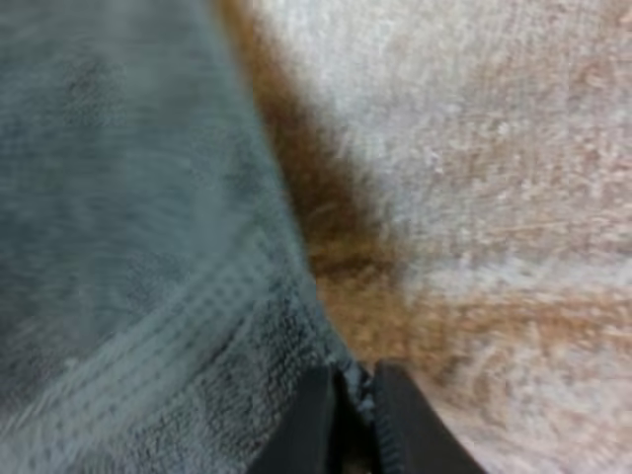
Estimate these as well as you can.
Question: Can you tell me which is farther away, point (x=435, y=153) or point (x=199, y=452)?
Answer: point (x=435, y=153)

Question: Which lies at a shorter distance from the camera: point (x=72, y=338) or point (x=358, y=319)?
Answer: point (x=72, y=338)

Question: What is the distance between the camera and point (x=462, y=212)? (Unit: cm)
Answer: 18.0

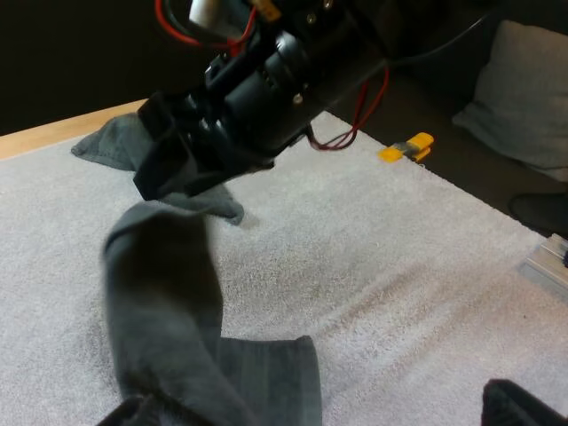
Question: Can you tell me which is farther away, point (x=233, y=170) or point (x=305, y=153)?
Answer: point (x=305, y=153)

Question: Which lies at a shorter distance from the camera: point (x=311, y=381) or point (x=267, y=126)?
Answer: point (x=267, y=126)

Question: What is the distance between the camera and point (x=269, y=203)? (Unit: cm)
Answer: 66.8

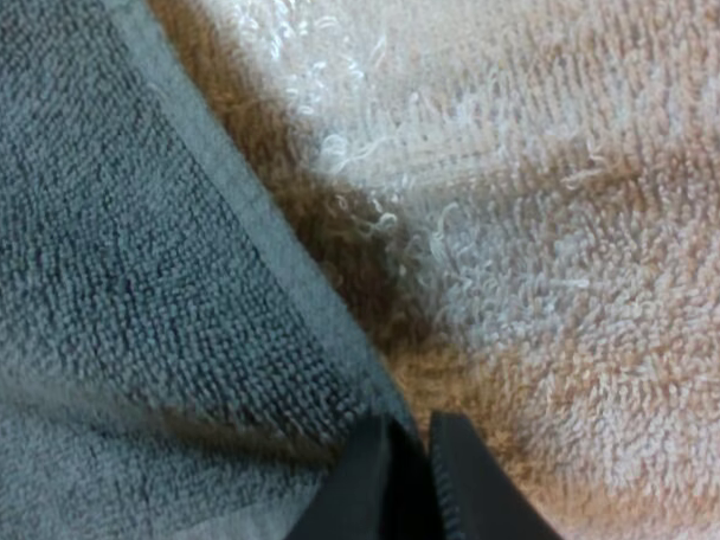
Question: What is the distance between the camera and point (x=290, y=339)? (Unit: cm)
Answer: 12.9

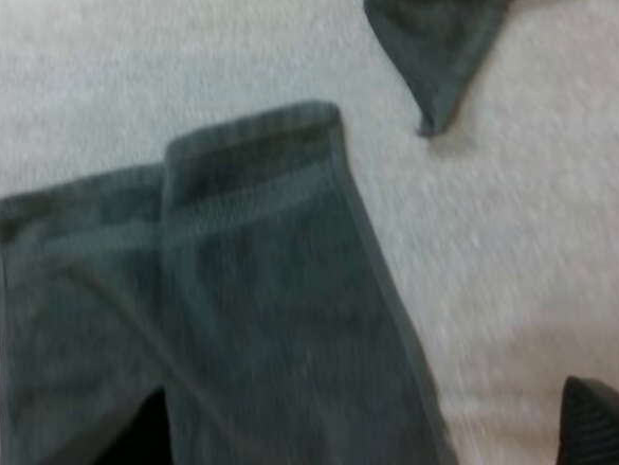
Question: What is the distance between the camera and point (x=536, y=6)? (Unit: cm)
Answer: 41.0

